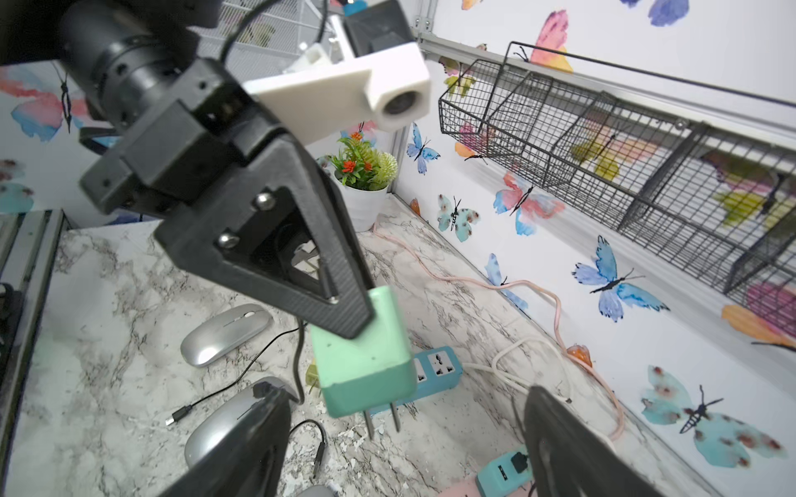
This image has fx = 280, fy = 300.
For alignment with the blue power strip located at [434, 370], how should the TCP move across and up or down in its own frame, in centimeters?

right: 5 / down: 25

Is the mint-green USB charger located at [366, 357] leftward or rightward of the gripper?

left

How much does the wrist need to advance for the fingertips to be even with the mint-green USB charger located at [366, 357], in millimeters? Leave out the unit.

20

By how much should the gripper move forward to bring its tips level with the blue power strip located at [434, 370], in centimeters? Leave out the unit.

23

